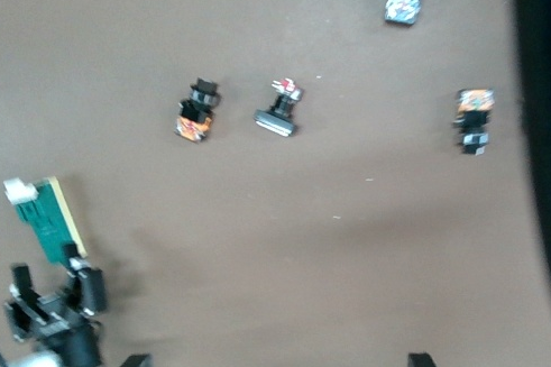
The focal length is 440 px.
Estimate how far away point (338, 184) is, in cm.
57.5
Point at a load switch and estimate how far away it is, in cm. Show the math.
Pixel: (49, 219)
Edges: (29, 183), (69, 263)
Span in pixels = sqrt((69 - 29)^2 + (263 - 183)^2) = 89 px
Real span ≈ 12.1 cm
Distance = focal length * real span / span in pixels = 440 * 12.1 / 89 = 59.8 cm
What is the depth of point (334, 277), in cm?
61.3
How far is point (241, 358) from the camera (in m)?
0.670
